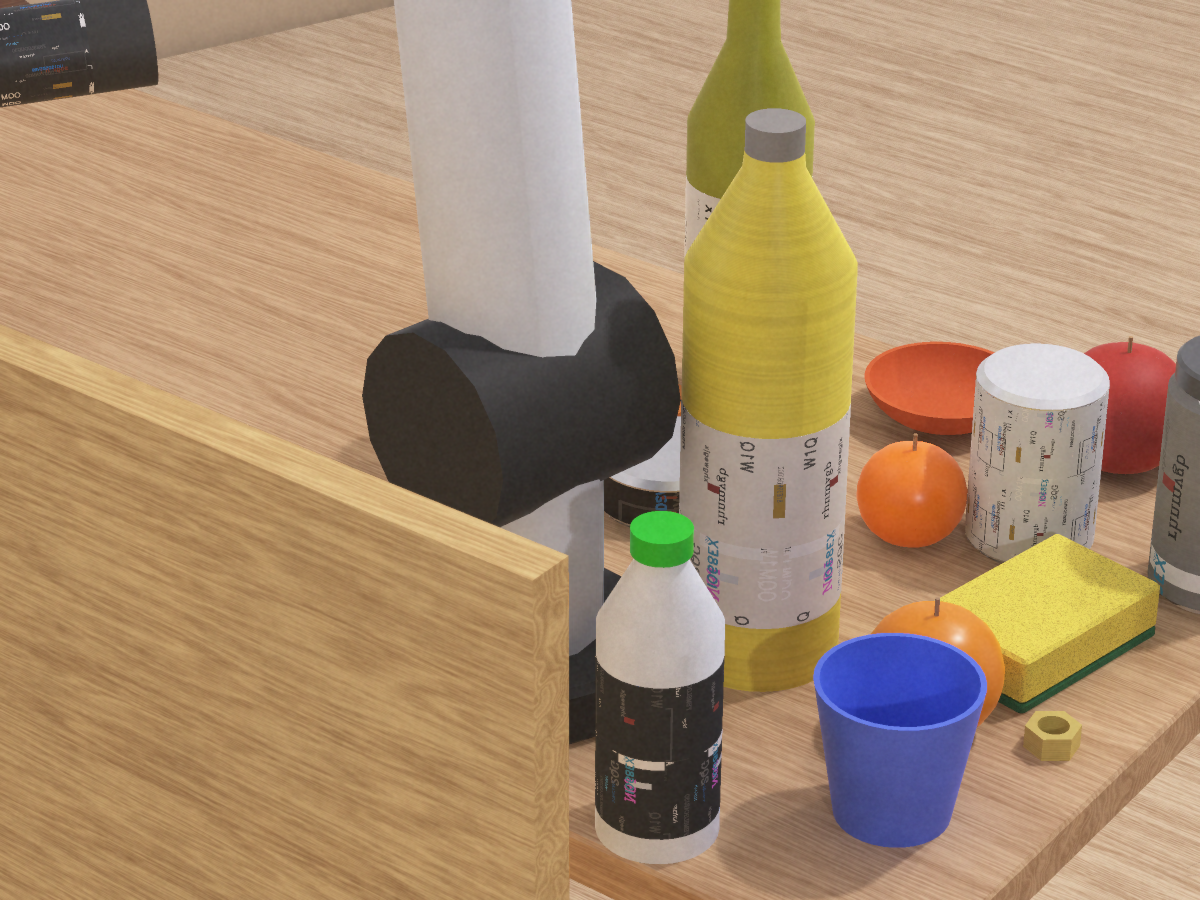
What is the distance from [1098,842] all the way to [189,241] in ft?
3.382

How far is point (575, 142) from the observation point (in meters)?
1.471

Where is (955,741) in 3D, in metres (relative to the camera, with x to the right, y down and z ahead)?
(0.172, 0.141, 1.466)

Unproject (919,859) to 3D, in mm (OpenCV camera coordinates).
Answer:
(157, 201, 1492)

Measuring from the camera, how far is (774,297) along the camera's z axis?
1.501 meters

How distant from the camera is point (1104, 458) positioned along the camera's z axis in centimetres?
178.7

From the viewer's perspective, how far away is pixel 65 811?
1.259m

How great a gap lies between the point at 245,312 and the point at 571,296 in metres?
0.549

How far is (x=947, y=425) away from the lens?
1.827m

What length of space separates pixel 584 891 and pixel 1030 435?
101.7 centimetres

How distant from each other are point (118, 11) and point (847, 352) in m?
0.576

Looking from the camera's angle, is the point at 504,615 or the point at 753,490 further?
the point at 753,490

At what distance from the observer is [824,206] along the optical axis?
151.8 cm

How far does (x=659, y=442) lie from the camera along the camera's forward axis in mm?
1554

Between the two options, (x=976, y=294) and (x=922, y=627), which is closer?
(x=922, y=627)

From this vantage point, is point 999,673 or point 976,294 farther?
point 976,294

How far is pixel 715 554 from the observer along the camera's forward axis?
1584mm
